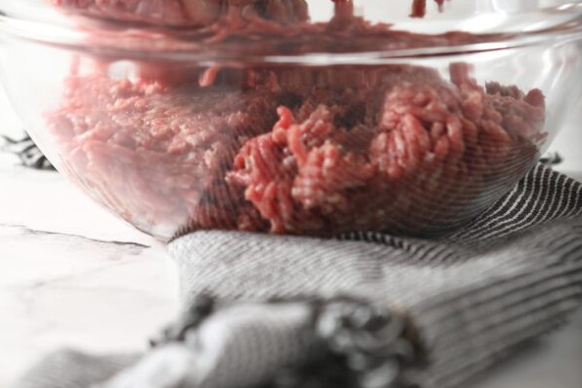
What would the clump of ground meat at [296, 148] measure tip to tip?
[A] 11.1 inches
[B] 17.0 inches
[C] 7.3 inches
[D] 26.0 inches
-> C
